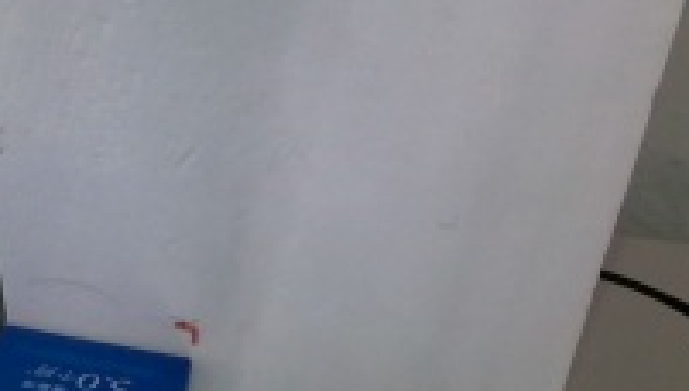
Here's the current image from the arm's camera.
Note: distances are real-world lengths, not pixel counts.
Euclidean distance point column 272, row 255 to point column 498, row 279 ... 3.3 in
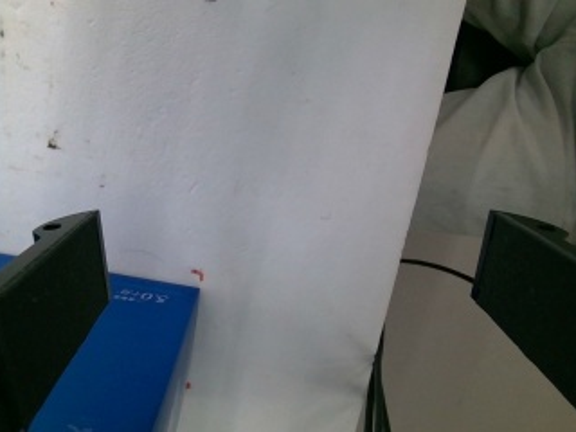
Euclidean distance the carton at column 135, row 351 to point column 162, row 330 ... 1.0 in
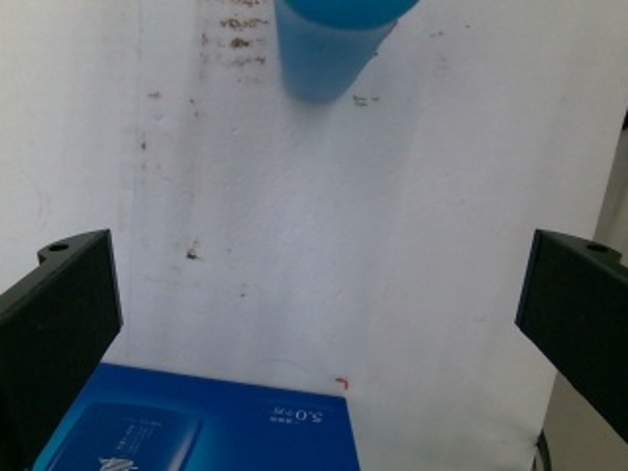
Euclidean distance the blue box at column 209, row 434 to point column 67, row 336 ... 7.4 in
